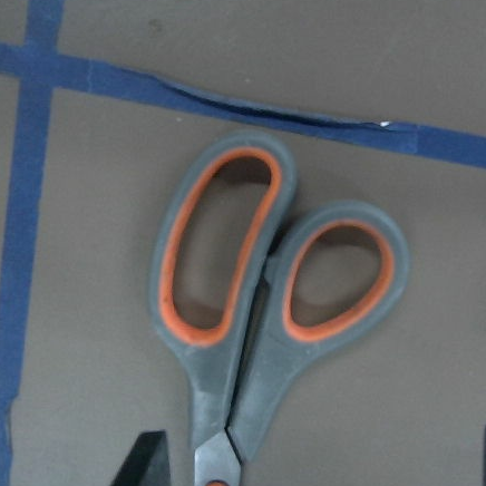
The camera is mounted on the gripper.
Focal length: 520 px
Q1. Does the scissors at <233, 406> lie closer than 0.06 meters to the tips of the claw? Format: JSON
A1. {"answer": true}

